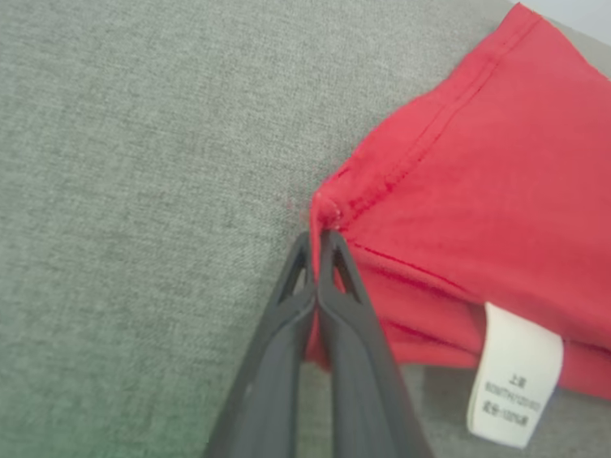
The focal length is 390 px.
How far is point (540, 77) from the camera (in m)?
0.211
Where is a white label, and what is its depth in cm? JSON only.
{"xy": [523, 352], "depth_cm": 11.4}
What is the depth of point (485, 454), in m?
0.109
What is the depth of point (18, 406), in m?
0.085
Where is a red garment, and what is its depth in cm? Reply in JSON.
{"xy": [537, 198], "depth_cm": 15.9}
